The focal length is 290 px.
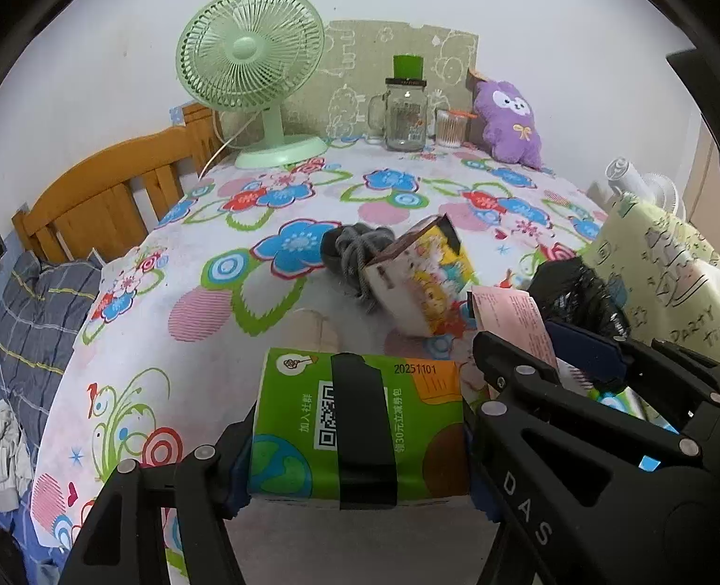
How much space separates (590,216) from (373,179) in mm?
344

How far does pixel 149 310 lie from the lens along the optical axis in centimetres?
20.0

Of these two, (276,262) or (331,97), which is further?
(331,97)

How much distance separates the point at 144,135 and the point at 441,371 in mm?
791

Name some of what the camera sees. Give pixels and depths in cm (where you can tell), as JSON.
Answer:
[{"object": "green tissue pack", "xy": [357, 415], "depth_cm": 8.7}, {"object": "grey knotted rope", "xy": [357, 251]}]

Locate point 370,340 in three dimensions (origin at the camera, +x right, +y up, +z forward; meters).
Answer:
(0.006, -0.029, 0.175)

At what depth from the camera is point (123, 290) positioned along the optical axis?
22.2cm

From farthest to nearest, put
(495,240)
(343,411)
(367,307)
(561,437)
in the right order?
(495,240) > (367,307) > (343,411) > (561,437)

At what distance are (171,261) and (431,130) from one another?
56.3 centimetres

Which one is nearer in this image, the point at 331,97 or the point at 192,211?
the point at 192,211

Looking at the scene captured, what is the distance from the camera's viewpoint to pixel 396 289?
15.6cm

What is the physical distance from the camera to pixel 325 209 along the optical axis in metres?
0.30

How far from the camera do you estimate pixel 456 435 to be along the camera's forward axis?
84mm

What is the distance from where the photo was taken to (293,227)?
27.8 centimetres

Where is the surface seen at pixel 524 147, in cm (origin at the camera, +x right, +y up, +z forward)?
(32.2, 29.6, 45.6)

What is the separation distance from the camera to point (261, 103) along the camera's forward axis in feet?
1.16

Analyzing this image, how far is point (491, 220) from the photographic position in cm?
29.0

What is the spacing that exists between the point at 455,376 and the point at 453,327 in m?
0.08
